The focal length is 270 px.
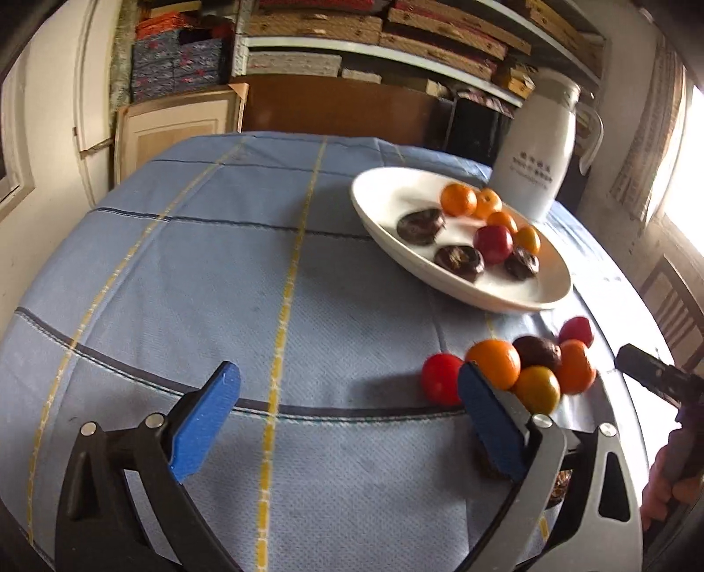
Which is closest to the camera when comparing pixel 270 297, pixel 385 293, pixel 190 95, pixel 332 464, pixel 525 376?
pixel 332 464

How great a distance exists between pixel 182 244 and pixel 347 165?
0.290 m

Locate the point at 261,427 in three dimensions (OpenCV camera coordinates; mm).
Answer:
(-44, 70, 119)

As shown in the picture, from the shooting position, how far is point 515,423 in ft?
0.206

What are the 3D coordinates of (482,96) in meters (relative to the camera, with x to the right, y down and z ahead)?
(0.645, -0.926, 0.927)

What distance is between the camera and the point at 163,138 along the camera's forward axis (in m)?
0.818

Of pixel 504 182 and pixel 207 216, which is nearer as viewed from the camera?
pixel 207 216

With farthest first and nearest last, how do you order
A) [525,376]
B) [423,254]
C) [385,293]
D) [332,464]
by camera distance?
1. [423,254]
2. [385,293]
3. [525,376]
4. [332,464]

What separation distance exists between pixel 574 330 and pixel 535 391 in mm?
103

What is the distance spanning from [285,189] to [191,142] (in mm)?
311

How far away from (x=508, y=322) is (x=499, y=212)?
0.488ft

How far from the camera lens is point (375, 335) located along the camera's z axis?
17.4 cm

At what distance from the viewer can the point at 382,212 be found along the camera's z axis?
0.899ft

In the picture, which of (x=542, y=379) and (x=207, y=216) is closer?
(x=542, y=379)

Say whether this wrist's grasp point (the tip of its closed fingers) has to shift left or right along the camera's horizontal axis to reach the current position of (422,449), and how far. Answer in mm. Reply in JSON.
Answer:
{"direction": "right", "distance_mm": 40}

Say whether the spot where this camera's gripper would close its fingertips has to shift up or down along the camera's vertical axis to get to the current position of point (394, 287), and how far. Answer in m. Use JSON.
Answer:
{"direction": "up", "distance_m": 0.036}

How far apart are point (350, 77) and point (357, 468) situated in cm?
123.9

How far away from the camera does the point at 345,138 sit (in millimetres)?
522

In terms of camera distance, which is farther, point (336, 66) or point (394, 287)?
point (336, 66)

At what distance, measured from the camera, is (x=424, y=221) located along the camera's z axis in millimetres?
220

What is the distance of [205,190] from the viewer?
0.278 meters

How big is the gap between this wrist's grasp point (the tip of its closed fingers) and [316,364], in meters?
0.029

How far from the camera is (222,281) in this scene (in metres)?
0.184

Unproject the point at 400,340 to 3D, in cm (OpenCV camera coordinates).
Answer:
(3.4, 3.3, 17.3)

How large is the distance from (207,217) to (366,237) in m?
0.162

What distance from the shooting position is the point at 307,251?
8.87 inches

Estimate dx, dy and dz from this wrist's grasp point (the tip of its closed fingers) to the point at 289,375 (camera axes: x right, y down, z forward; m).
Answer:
(-0.032, 0.013, 0.013)
